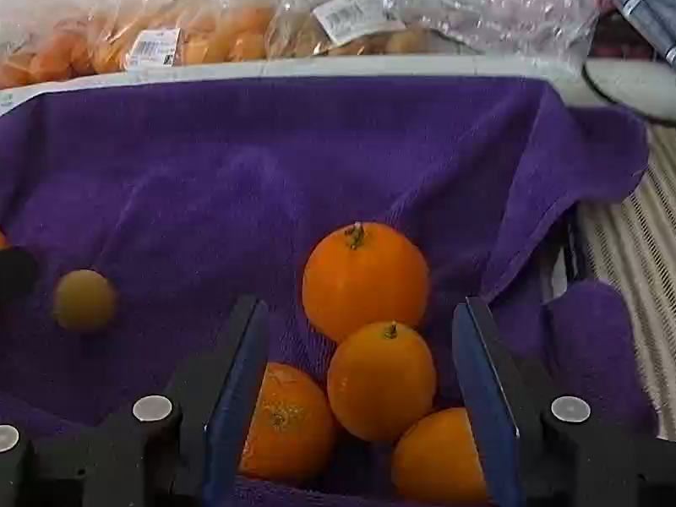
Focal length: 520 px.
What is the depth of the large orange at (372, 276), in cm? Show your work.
Physical span ≈ 4.1 cm
Opposite edges: (302, 292), (426, 265)
Apparent span = √((426 − 302)² + (292 − 265)²) = 127 px
Distance from the camera = focal length × physical span / apparent span = 520 × 4.1 / 127 = 16.8 cm
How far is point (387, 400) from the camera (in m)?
0.131
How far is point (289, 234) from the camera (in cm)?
22.2
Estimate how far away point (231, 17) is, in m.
0.364
